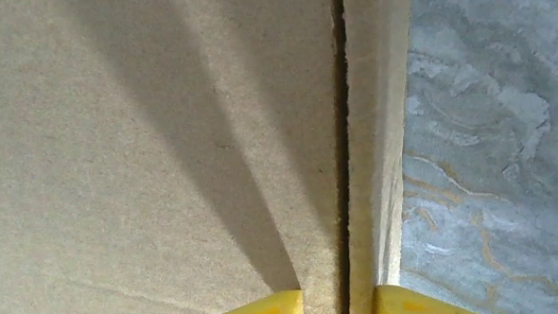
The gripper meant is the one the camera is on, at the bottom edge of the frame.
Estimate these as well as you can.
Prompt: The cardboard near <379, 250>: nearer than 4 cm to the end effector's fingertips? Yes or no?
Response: Yes.

